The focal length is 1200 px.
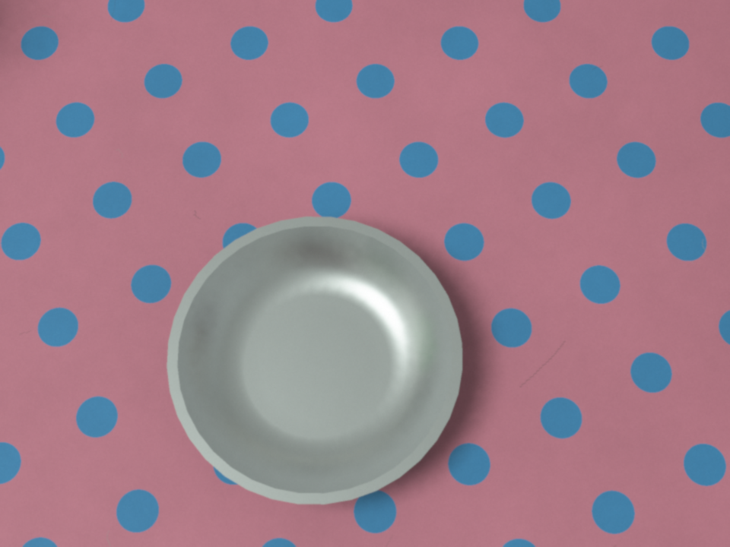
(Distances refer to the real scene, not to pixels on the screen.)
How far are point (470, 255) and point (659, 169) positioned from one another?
0.217 feet

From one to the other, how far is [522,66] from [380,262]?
0.277ft

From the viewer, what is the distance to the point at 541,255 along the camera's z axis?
14.41 inches

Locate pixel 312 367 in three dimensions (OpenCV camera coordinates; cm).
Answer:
(-1.5, 2.8, 35.2)

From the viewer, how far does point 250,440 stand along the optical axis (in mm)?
343

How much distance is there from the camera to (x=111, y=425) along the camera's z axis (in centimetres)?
35.1

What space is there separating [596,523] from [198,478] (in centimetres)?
11.5

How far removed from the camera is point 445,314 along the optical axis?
343mm

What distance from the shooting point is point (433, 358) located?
0.35 m

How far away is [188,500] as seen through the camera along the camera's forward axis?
0.34 m

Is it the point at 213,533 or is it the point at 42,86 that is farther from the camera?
the point at 42,86

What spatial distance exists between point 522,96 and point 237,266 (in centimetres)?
10.8

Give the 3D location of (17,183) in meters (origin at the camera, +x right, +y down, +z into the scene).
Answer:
(-0.109, -0.028, 0.374)

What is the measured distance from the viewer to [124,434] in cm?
35.0

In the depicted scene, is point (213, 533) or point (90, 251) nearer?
point (213, 533)

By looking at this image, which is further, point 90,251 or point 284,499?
point 90,251

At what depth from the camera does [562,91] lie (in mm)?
382
